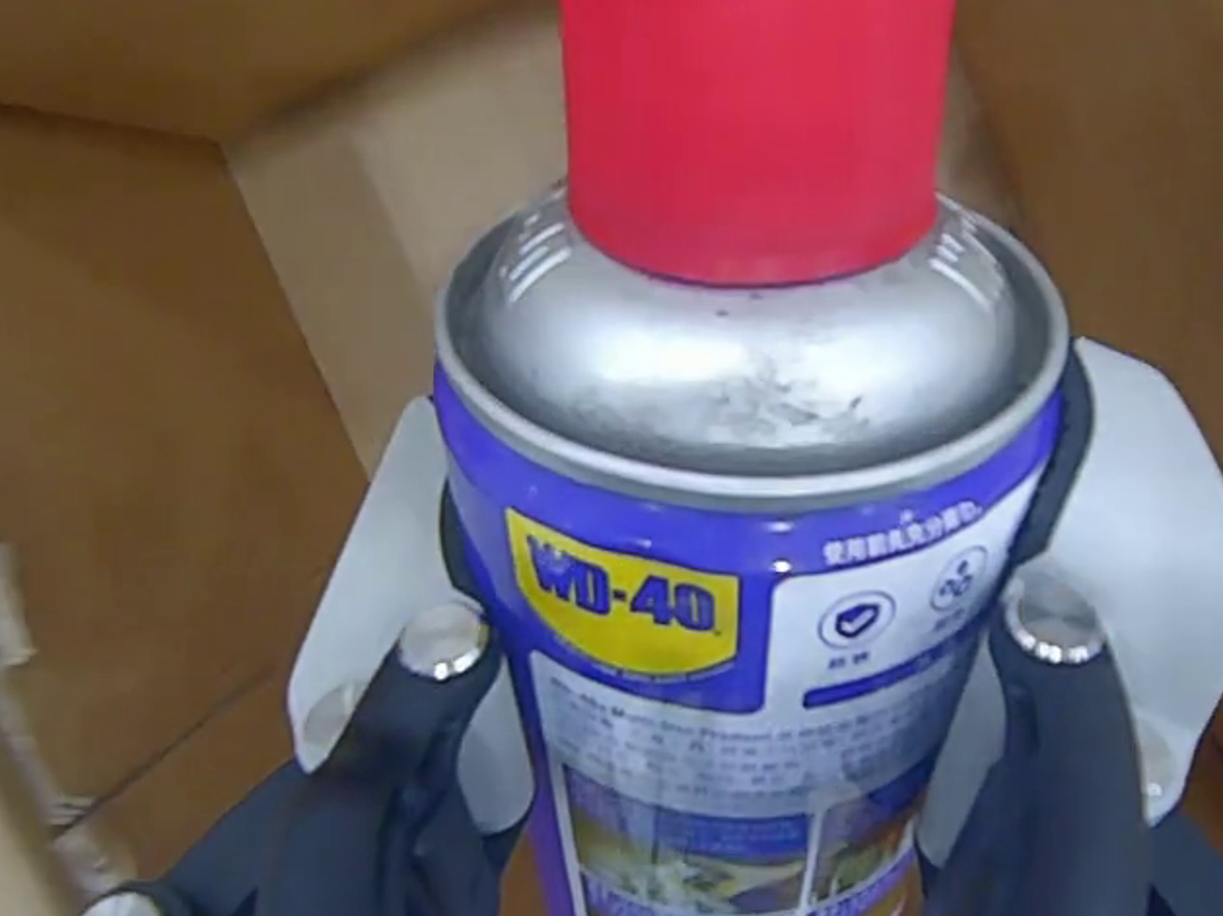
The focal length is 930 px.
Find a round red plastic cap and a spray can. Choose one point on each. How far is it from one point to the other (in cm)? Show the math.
Round red plastic cap: pixel (757, 18), depth ≈ 6.8 cm
Spray can: pixel (749, 389), depth ≈ 7.7 cm
Gap across the image ≈ 2.7 cm
Depth gap = 7.7 − 6.8 = 0.9 cm
Distance = √(gap across the image² + depth gap²) = √(2.7² + 0.9²) = 2.8 cm
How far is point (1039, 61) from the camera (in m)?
0.20
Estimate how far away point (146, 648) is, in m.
0.19
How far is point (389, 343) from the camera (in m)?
0.29
